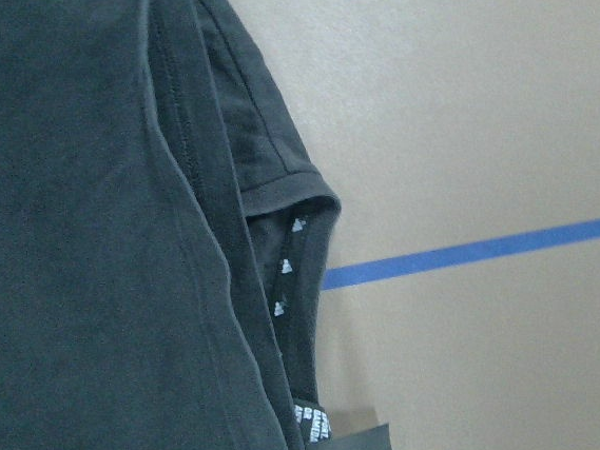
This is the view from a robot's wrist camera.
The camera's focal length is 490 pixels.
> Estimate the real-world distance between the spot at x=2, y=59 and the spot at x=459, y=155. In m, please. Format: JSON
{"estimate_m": 0.23}
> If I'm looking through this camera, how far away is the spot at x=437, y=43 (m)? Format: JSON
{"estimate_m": 0.26}
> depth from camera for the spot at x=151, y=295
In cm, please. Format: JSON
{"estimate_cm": 22}
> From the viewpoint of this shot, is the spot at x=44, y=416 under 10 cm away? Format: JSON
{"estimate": false}
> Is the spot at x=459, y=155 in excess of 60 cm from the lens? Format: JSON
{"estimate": false}
